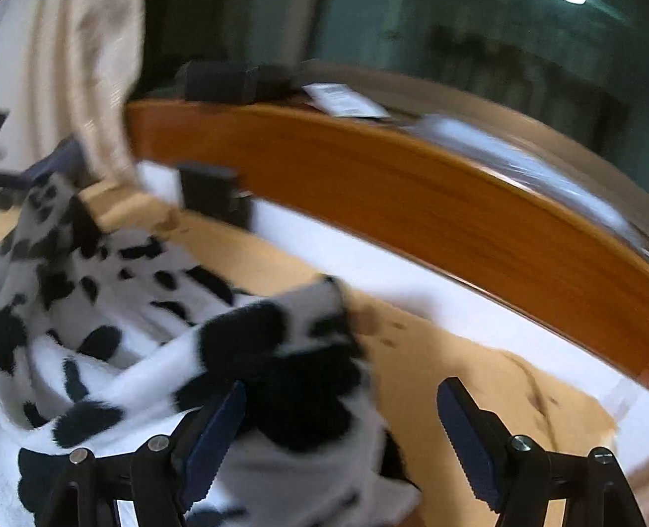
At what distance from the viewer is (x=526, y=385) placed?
23.2 cm

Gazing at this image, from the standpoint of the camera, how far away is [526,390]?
22.7 centimetres

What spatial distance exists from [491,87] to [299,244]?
12.00 inches

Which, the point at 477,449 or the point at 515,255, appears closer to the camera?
the point at 477,449

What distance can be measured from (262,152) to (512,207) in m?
0.264

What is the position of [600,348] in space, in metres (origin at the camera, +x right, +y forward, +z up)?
(0.284, 0.207, -0.078)

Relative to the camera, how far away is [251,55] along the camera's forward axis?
0.410 meters

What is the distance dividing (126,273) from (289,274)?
0.581ft

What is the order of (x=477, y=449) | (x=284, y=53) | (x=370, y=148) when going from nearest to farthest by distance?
(x=477, y=449) < (x=370, y=148) < (x=284, y=53)

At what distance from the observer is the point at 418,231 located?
27.8 centimetres

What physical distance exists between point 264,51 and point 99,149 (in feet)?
1.163

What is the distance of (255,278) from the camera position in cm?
31.0

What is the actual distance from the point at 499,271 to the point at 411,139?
5.67 inches

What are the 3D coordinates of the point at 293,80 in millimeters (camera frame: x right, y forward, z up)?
(-45, 364, 253)

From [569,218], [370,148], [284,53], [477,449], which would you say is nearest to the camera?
[477,449]

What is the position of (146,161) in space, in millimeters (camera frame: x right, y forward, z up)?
(-327, 470, 195)

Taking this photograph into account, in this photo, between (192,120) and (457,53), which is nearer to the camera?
(457,53)

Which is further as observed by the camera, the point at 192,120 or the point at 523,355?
the point at 192,120

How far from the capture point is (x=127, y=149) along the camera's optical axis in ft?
1.503

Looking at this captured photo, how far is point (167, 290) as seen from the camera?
259 millimetres

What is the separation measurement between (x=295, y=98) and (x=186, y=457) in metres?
0.363

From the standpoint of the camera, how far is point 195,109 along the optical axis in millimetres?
347

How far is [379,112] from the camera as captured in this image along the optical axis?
1.002ft
